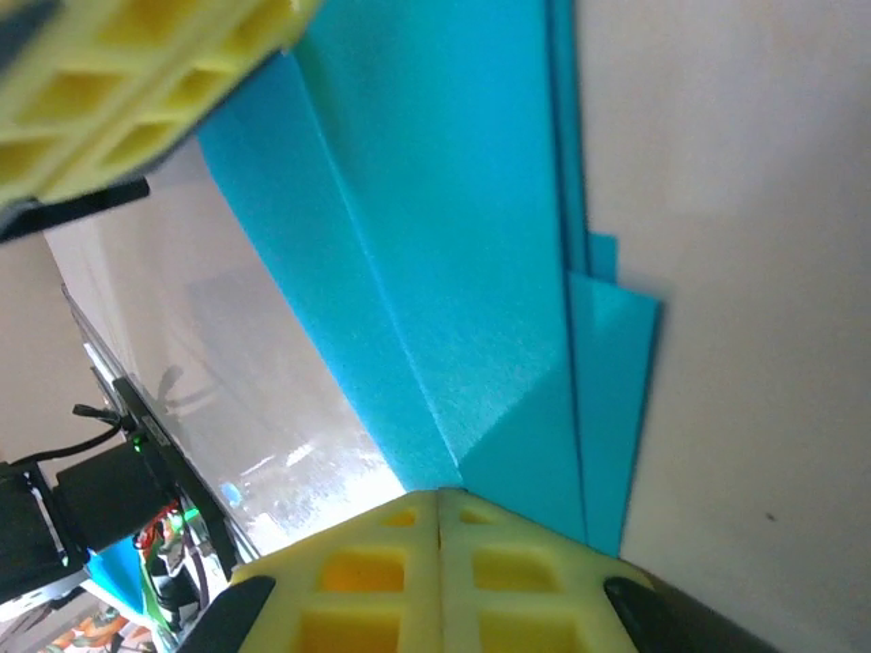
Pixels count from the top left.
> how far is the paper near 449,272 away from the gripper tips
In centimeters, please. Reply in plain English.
The separation between the fingertips and the paper near 449,272 measures 4.7cm.
